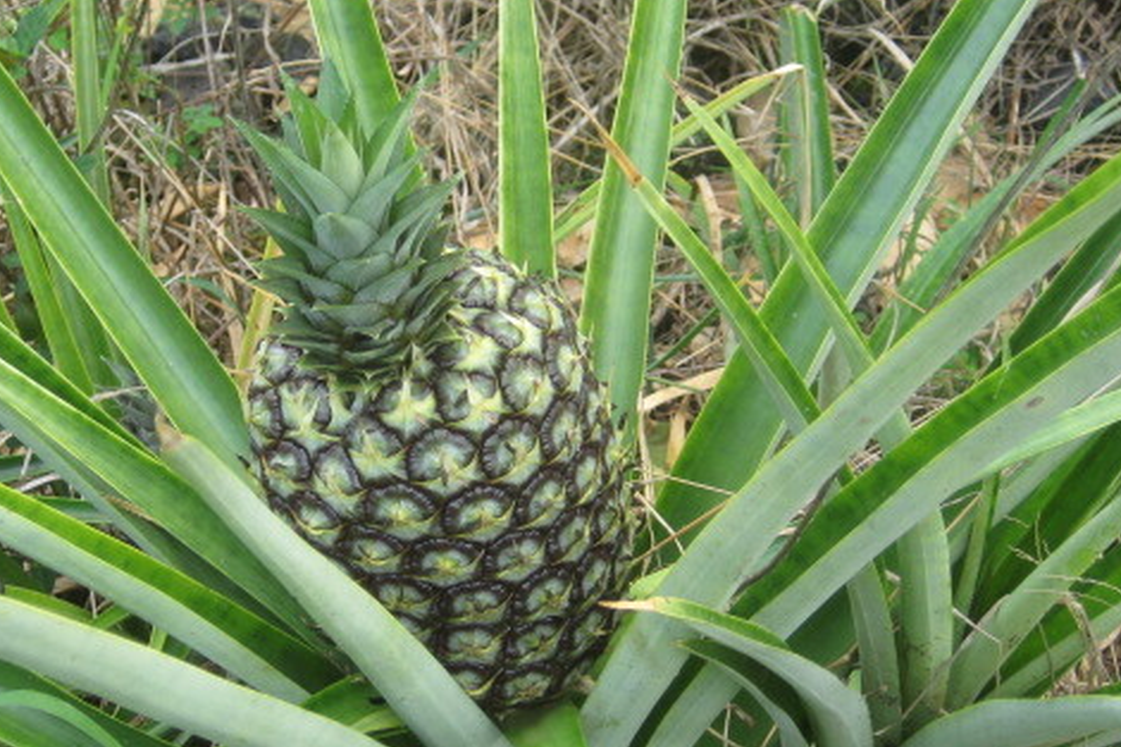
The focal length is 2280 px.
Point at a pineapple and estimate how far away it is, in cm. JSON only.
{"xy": [432, 414], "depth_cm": 81.2}
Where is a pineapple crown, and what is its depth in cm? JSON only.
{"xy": [354, 235], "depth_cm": 80.0}
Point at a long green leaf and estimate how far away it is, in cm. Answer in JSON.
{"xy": [370, 645], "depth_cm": 76.6}
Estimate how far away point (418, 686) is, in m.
0.79
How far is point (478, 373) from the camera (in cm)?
81.9
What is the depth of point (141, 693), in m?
0.73
